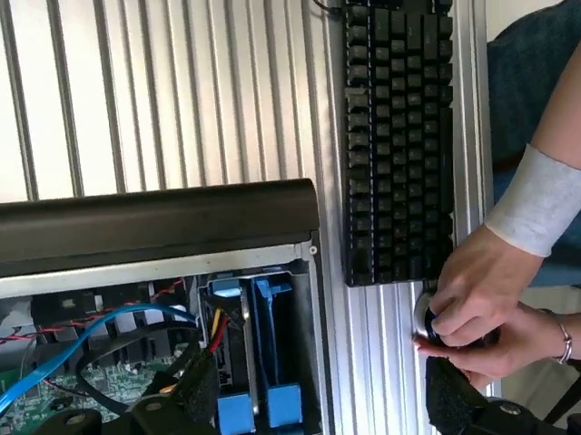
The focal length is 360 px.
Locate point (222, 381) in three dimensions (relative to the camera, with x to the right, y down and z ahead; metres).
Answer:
(-0.043, 0.103, 0.227)

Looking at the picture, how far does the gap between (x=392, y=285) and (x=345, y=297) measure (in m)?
0.060

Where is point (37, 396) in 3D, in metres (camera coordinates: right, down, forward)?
(-0.232, 0.161, 0.326)

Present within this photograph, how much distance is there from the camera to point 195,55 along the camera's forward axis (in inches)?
14.19

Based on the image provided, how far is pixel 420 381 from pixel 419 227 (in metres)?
0.197

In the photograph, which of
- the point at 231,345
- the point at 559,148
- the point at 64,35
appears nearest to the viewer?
the point at 231,345

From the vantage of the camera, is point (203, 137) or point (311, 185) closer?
point (311, 185)

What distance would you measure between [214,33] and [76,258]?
10.80 inches

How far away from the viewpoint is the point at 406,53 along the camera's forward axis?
0.371 metres

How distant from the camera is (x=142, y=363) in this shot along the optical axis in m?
0.345

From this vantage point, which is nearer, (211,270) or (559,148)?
(211,270)

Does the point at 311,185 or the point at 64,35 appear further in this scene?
the point at 64,35

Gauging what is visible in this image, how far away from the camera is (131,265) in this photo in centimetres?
19.6

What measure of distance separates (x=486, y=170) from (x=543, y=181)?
119mm

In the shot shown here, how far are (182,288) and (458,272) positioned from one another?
10.35 inches

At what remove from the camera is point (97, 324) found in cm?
23.1

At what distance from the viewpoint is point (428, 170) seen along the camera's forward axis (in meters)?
0.384

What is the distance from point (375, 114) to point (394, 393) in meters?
0.326

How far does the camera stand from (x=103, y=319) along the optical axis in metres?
0.233

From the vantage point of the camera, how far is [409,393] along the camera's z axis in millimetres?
432

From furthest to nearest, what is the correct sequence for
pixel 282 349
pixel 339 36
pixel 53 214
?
pixel 339 36, pixel 282 349, pixel 53 214

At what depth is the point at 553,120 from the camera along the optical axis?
1.048 feet

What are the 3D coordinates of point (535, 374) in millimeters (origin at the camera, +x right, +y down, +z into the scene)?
(1082, 677, 1558)
